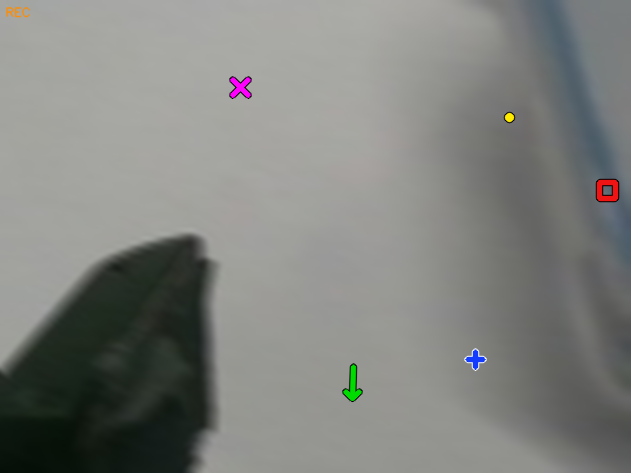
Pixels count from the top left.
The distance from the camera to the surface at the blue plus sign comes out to 8 inches.
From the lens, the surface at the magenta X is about 10 inches away.
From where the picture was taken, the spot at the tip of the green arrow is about 8 inches away.
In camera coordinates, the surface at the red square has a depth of 6 inches.
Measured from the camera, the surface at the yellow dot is 9 inches away.
